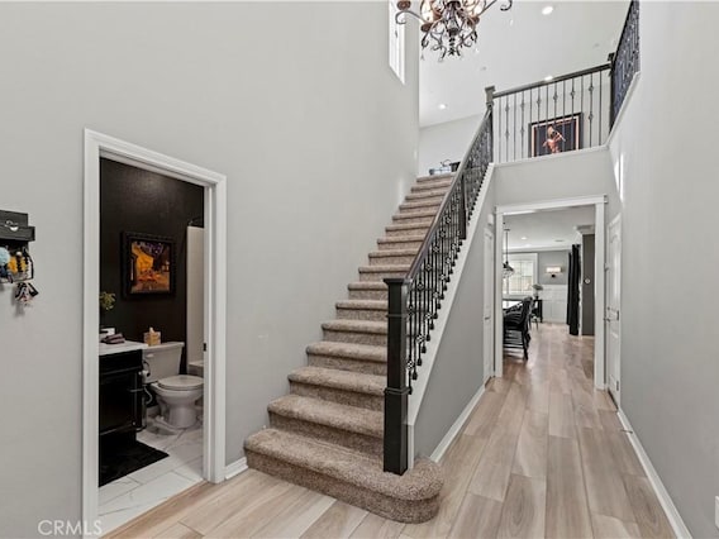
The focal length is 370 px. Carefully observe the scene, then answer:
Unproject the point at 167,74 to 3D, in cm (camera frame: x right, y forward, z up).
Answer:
(-114, 218, 115)

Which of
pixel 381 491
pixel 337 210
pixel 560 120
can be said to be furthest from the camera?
pixel 560 120

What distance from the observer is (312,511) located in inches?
87.4

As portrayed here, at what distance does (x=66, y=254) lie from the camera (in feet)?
5.67

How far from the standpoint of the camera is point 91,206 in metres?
1.82

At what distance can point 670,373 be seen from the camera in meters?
2.32

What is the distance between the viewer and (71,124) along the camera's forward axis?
1.74m

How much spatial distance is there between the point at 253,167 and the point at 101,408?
218cm

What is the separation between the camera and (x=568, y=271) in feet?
39.4

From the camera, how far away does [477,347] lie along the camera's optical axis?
14.1 feet

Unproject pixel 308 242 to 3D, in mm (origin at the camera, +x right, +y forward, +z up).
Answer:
(-476, 3423, 250)

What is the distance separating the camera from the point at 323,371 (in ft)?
10.3

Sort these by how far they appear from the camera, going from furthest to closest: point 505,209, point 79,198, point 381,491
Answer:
point 505,209
point 381,491
point 79,198

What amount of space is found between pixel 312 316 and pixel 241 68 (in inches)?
82.1

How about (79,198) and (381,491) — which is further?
(381,491)

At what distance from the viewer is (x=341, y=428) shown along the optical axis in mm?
2597

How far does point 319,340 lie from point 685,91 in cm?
309

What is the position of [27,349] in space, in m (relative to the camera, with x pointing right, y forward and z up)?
(-1.46, 1.60, -0.35)

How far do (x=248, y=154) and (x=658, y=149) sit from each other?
2883 mm

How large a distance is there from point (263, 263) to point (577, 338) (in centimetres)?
912

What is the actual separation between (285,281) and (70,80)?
6.11 ft

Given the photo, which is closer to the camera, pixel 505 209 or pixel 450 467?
pixel 450 467

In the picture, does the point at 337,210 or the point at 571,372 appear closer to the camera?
the point at 337,210
